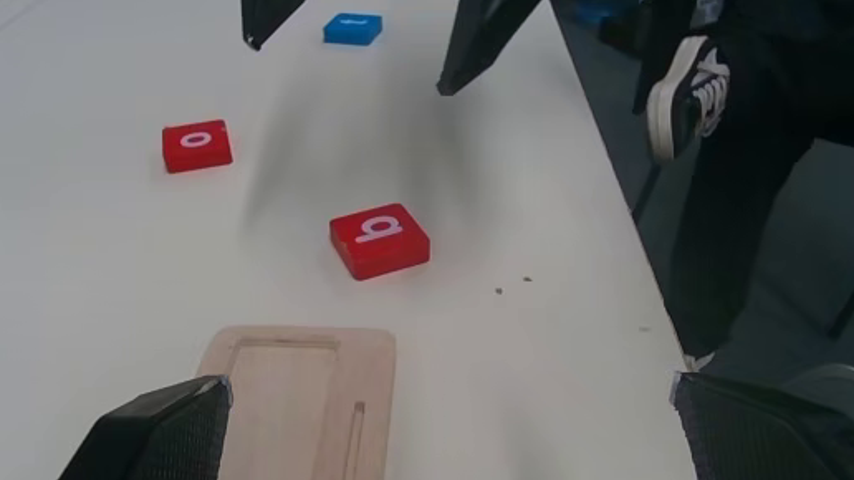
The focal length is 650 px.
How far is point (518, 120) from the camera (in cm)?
32.5
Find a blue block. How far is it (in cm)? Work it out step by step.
Pixel: (355, 27)
Edge pixels: (323, 29), (381, 29)
Span in pixels = 381 - 323 = 58 px
Actual span ≈ 3.7 cm
Depth = focal length * actual span / span in pixels = 650 * 3.7 / 58 = 41.5 cm
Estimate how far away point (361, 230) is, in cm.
24.5
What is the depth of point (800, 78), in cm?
82.1
